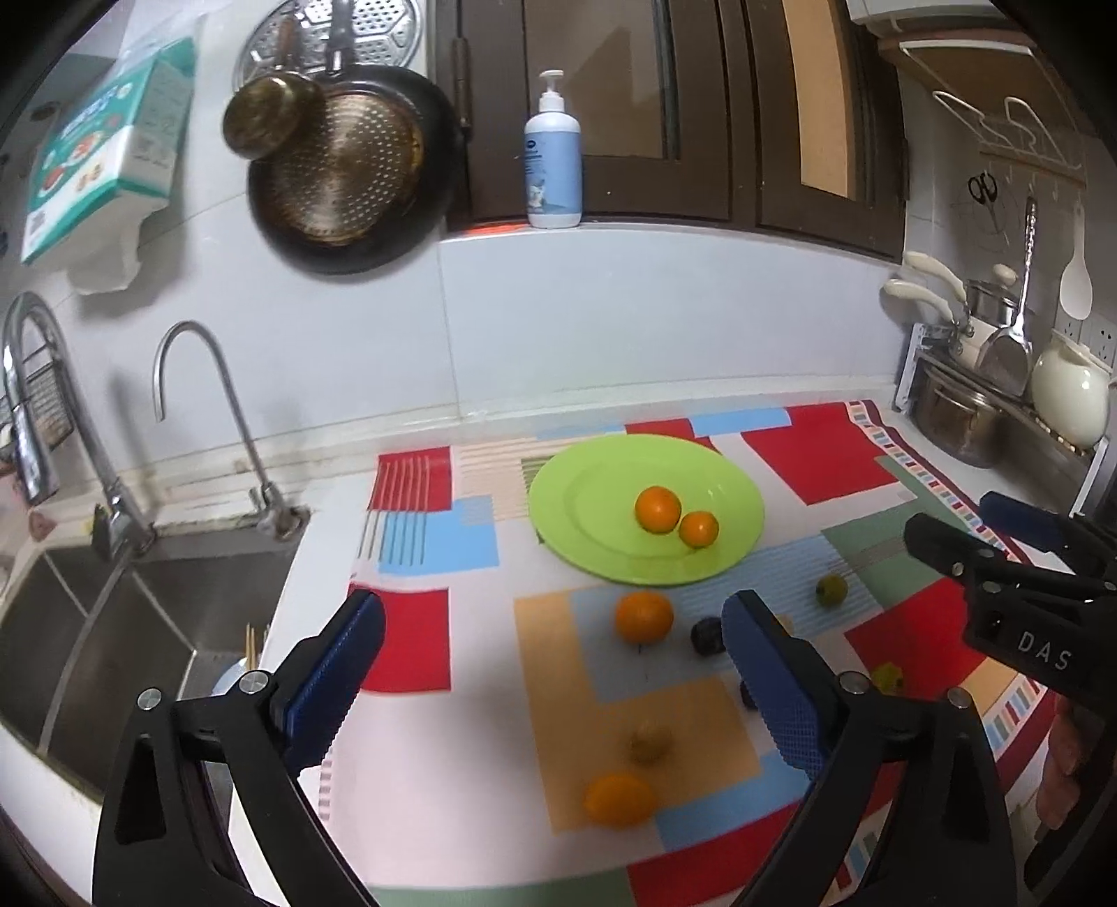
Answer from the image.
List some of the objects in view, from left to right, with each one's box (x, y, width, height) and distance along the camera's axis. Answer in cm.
chrome faucet: [152, 320, 157, 220]; 39.2 cm
black frying pan: [249, 0, 216, 274]; 28.4 cm
green plate: [528, 435, 236, 150]; 40.5 cm
orange fruit: [584, 774, 74, 54]; 16.7 cm
orange fruit: [614, 590, 60, 55]; 26.1 cm
brown round fruit: [629, 720, 45, 45]; 19.8 cm
orange fruit: [634, 486, 47, 48]; 35.0 cm
orange fruit: [679, 511, 41, 38]; 33.0 cm
green fruit: [815, 574, 33, 33]; 27.2 cm
green fruit: [871, 662, 33, 33]; 19.6 cm

